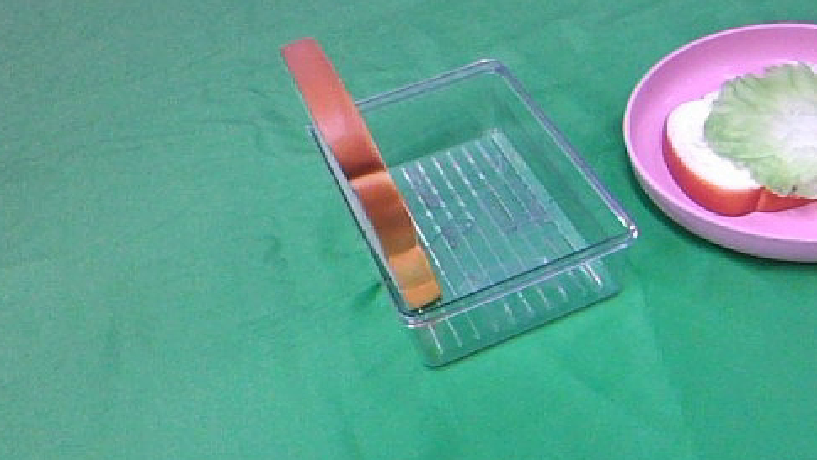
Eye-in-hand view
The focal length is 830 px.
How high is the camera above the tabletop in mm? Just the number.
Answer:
356
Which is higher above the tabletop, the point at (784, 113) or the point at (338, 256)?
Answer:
point at (784, 113)
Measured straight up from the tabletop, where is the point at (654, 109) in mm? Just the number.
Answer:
17
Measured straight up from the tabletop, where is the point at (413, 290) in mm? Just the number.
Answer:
20
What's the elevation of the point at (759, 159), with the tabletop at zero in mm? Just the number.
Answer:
28
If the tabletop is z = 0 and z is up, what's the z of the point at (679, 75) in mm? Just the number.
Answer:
21
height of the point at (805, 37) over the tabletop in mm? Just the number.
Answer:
28
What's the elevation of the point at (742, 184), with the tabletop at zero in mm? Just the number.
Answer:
24
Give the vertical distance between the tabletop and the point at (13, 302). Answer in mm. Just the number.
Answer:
0
